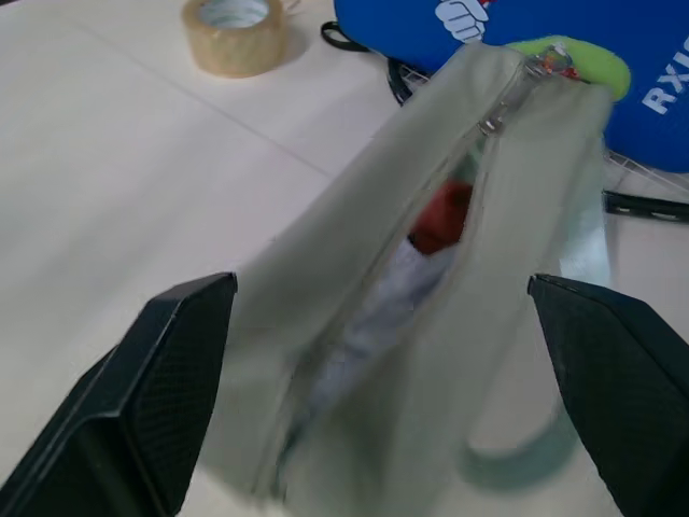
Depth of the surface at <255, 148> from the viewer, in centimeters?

38.9 centimeters.

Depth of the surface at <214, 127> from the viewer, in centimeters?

40.6 centimeters.

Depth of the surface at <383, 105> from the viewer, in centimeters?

42.4 centimeters.

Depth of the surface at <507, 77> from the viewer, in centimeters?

19.3 centimeters.

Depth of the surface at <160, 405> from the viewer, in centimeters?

6.3 centimeters.

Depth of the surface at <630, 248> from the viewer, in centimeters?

32.1 centimeters.

